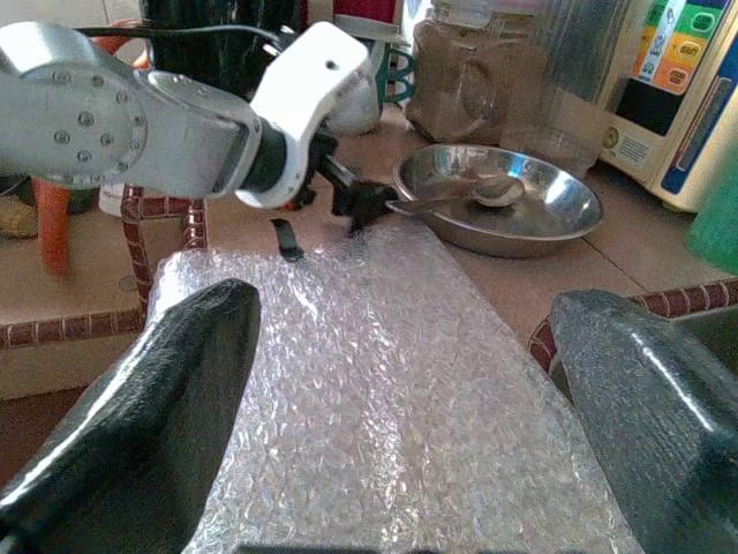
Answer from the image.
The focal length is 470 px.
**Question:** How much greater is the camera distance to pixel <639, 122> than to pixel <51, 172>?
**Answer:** Around 21.3 centimeters.

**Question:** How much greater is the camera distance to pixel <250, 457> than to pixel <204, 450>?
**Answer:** Around 10.8 centimeters.

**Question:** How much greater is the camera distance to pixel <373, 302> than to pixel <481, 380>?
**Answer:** Around 4.1 centimeters.

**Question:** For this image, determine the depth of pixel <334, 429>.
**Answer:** Around 19.0 centimeters.

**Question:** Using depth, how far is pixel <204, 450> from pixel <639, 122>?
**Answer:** Around 46.1 centimeters.

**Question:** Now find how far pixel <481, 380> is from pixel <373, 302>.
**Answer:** Around 7.3 centimeters.

